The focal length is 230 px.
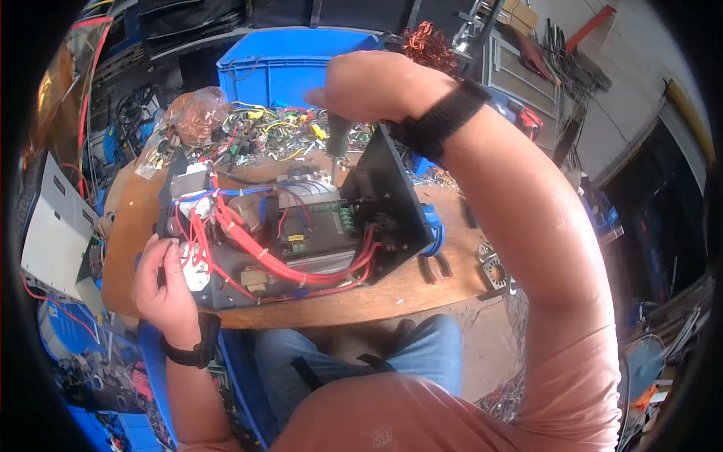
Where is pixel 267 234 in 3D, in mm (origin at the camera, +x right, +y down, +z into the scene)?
(-167, 23, 359)

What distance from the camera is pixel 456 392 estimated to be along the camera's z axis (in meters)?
0.427

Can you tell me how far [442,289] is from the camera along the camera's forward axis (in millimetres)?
452

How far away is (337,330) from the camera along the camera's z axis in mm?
1043

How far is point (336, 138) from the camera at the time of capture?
26.6cm

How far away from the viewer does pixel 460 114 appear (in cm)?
12.6

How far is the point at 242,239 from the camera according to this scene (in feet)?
0.775

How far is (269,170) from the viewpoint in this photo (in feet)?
1.602

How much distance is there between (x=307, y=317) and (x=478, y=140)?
36.9cm

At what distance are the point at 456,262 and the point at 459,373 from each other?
32.1 cm

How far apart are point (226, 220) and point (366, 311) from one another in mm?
281

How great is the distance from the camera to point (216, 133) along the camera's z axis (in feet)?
1.580

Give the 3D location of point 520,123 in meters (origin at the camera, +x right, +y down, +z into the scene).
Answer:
(0.640, -0.407, 0.761)

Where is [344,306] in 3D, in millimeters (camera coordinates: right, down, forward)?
(-42, 152, 390)

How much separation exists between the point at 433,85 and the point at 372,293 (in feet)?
1.201

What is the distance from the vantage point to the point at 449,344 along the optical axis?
545mm
